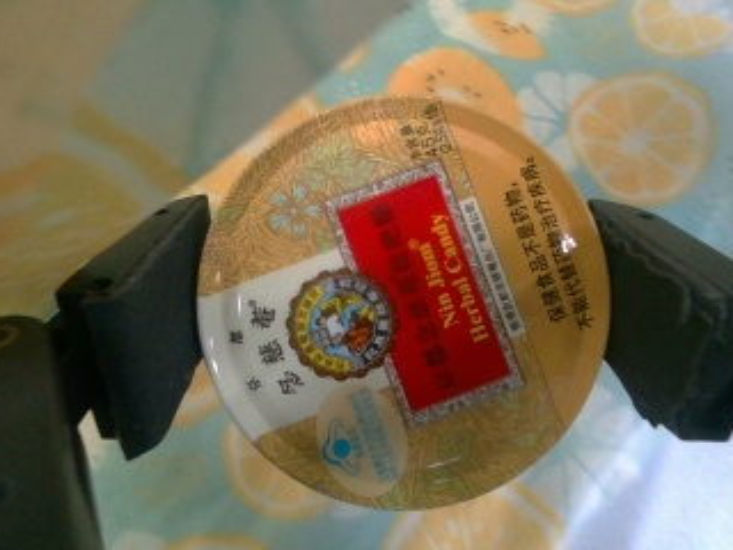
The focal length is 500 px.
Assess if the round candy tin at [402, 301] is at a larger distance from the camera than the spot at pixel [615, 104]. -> no
